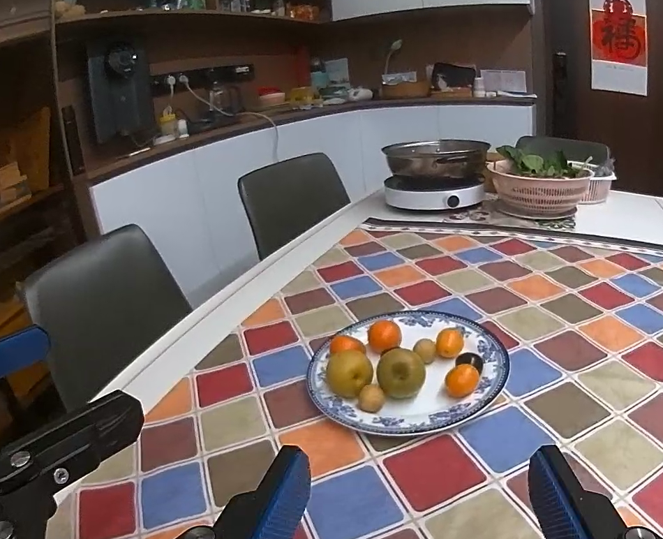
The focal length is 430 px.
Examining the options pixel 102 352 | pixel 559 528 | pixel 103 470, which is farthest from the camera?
pixel 102 352

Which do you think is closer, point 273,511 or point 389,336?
point 273,511

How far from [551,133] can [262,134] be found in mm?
1603

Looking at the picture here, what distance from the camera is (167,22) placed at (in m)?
1.401

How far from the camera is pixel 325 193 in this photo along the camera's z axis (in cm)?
125.8

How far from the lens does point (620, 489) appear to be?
0.254m

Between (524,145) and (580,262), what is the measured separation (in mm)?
937

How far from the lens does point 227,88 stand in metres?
1.794

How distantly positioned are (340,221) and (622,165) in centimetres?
196.9

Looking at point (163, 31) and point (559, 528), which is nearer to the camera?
point (559, 528)

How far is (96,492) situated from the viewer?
354 mm

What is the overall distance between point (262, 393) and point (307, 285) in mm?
275

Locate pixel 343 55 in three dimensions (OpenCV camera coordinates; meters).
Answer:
(0.017, -1.296, 2.383)

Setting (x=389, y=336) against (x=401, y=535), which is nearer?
(x=401, y=535)

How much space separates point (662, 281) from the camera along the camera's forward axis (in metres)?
0.552

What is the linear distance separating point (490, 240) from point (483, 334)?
362mm

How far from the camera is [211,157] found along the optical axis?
135.5cm

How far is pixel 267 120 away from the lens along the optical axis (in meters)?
1.583

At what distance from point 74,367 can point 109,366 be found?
0.089 metres

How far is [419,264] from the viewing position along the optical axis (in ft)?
2.358

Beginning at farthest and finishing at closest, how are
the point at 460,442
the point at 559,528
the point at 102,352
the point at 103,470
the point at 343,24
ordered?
1. the point at 343,24
2. the point at 102,352
3. the point at 103,470
4. the point at 460,442
5. the point at 559,528

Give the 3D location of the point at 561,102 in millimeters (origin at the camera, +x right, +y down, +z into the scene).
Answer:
(1241, -1008, 2082)

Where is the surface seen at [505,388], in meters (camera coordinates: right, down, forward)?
(0.176, 0.120, 0.401)
